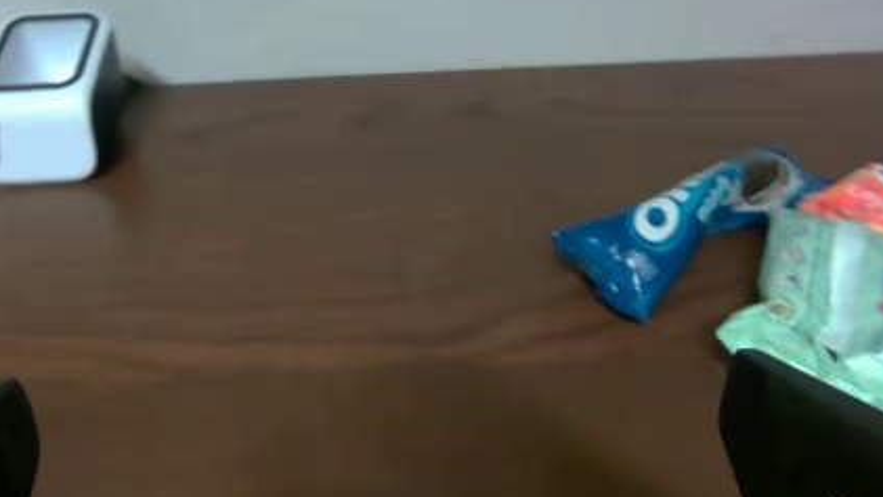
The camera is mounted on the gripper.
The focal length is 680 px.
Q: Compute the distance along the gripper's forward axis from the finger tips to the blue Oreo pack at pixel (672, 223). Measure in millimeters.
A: Roughly 238 mm.
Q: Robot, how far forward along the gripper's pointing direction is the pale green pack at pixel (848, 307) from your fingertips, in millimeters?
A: Roughly 173 mm.
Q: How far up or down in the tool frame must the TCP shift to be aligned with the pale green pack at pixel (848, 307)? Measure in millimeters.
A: 102 mm down.
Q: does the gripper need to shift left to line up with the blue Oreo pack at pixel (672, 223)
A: No.
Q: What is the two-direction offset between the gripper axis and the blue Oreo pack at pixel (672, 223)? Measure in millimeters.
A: 159 mm right and 96 mm down.
